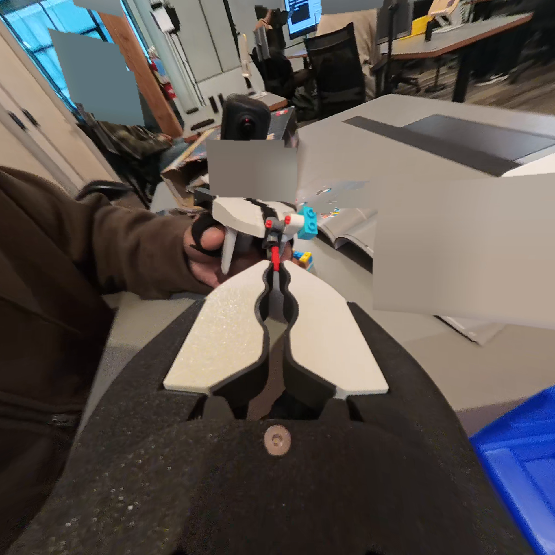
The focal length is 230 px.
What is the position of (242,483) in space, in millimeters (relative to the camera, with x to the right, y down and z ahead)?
(-7, 39, 44)

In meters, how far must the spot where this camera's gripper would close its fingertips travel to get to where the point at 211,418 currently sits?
0.099

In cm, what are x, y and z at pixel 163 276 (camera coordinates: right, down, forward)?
(-15.0, -0.1, 30.6)

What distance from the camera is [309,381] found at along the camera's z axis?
0.068 meters

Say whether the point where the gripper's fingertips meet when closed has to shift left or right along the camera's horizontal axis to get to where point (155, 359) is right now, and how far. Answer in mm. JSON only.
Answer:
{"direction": "left", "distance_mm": 37}

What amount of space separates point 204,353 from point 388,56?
229.1cm

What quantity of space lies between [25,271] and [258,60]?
4.246m

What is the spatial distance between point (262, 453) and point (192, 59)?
6.730 m

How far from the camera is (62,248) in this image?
30.4cm

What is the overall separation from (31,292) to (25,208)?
0.109 m

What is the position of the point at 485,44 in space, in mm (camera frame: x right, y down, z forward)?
(2320, -2597, 2598)

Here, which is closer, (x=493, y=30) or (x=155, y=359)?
(x=155, y=359)

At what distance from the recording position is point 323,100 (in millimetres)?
2001

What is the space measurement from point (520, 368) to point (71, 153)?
4090mm

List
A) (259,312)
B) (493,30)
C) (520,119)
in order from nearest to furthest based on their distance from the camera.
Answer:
1. (259,312)
2. (520,119)
3. (493,30)

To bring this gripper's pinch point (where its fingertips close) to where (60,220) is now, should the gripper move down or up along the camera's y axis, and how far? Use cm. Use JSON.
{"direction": "up", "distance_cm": 6.6}

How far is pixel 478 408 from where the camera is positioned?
16.1 cm

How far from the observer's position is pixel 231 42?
473.8 centimetres

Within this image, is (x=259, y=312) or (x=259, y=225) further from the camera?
(x=259, y=225)

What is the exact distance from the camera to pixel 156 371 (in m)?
0.067

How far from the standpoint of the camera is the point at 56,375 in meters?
0.231

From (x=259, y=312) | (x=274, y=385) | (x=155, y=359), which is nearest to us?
(x=155, y=359)

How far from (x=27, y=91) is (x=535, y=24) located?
532.2 centimetres

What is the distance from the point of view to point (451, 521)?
0.040 metres

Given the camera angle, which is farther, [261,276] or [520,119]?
[520,119]

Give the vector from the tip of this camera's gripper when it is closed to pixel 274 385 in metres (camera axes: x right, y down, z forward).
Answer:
(-0.003, 0.105, 0.063)

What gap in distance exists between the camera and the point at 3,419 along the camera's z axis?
17.9 cm
